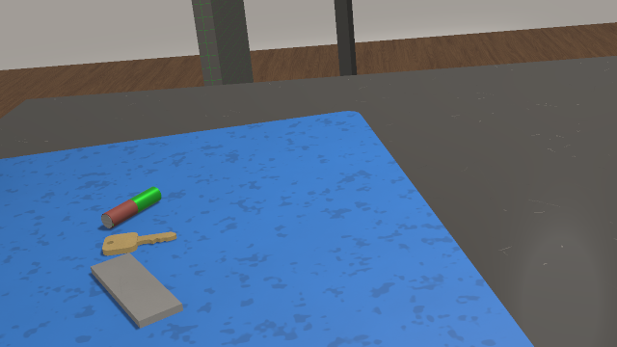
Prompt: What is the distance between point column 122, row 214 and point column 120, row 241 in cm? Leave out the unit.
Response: 3.1

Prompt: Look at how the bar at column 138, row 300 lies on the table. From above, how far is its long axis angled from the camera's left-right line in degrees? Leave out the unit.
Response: 56

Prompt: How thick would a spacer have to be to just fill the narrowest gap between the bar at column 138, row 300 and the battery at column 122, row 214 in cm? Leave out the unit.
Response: 4.3

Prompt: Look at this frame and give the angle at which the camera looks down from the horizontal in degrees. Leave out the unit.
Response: 23

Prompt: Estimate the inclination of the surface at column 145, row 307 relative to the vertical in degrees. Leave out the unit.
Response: 90

